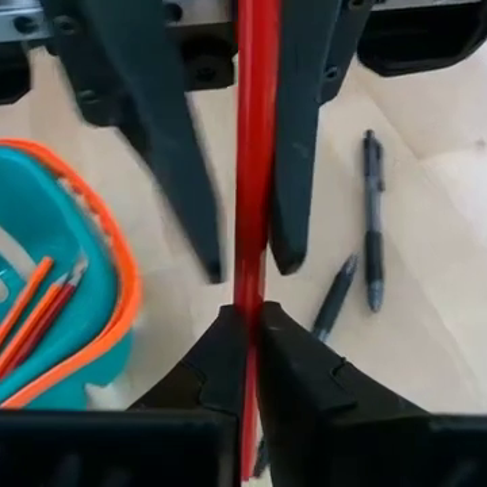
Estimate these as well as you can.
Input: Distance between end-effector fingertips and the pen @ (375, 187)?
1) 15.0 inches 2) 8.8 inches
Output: 2) 8.8 inches
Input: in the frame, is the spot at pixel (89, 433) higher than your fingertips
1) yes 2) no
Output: 2) no
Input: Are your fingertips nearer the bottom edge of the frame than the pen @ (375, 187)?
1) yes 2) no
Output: 1) yes
